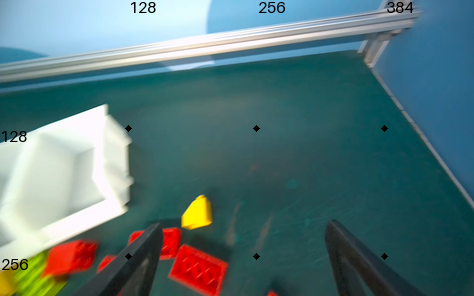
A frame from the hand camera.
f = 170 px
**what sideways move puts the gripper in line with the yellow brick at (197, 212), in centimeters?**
5.6 centimetres left to line up with the yellow brick at (197, 212).

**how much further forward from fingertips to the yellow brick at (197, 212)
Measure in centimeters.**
The yellow brick at (197, 212): 10.5 centimetres.

